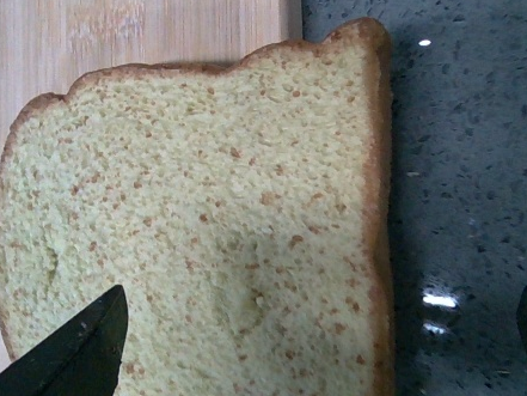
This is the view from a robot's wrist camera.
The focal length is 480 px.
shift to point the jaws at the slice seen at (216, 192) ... left 24 mm, up 5 mm
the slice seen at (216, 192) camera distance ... 130 mm
